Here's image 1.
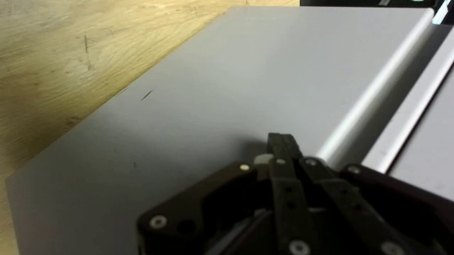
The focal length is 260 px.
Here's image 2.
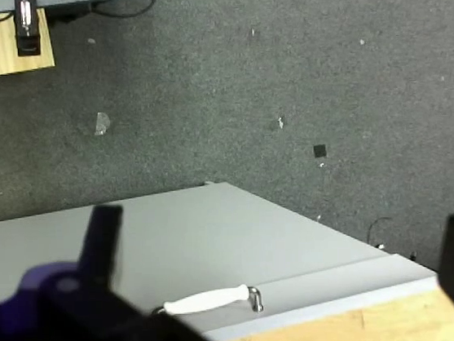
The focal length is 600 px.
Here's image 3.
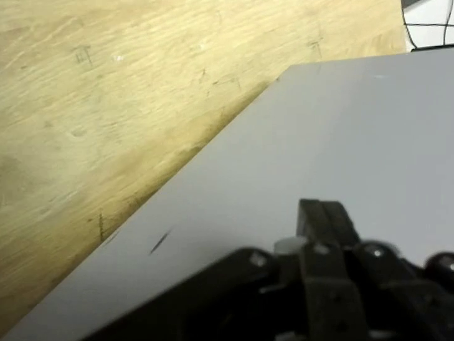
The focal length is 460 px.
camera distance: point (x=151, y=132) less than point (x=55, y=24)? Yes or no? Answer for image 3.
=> no
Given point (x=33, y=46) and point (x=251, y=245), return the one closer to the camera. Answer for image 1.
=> point (x=251, y=245)
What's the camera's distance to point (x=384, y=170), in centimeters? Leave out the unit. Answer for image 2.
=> 161.0
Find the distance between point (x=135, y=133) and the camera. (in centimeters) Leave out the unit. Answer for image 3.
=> 37.6
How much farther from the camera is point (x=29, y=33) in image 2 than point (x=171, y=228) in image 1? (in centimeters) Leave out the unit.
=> 38.3
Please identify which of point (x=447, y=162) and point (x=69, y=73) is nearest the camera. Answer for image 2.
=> point (x=69, y=73)
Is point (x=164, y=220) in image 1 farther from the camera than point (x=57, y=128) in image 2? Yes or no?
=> no
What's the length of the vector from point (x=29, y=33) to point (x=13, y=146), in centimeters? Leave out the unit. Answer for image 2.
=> 83.8
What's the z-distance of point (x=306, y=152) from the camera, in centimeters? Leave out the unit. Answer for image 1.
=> 17.0
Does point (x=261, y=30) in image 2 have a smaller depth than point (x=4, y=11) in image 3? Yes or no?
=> no
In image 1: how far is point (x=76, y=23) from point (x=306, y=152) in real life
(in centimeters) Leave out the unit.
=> 31.7
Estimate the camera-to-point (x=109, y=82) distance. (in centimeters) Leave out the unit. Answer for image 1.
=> 36.4
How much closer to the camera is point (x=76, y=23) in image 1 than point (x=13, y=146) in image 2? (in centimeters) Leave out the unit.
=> 92.7
